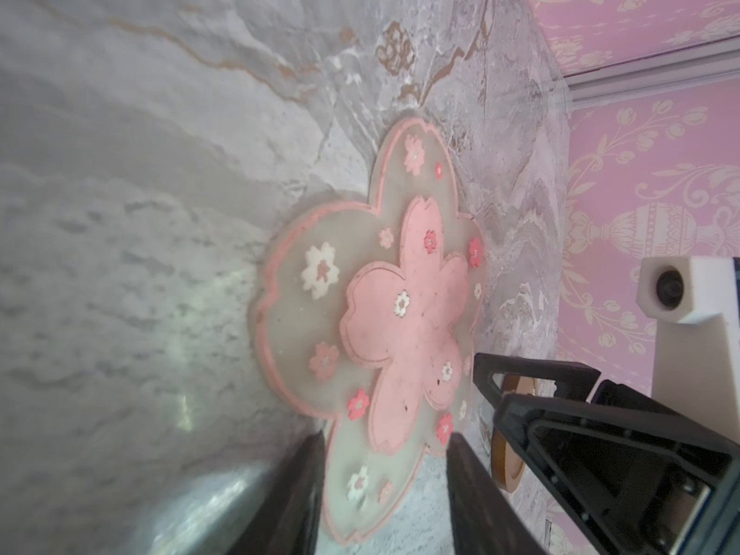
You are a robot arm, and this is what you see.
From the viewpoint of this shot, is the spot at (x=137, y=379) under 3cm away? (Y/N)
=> N
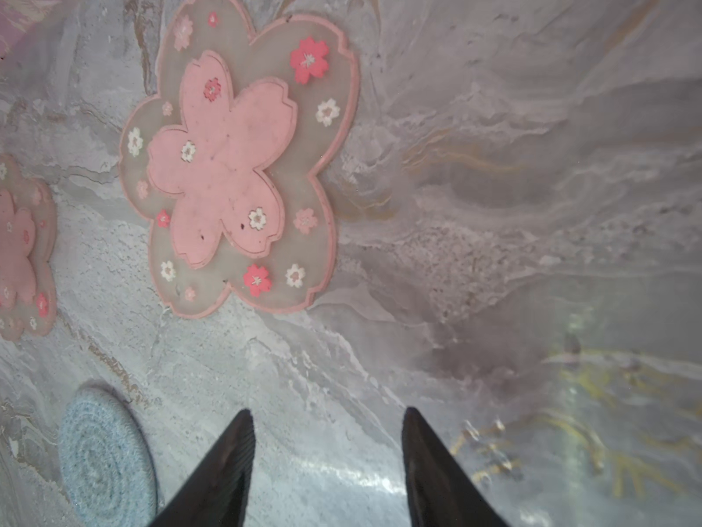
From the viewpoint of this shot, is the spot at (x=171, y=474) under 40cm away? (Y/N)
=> Y
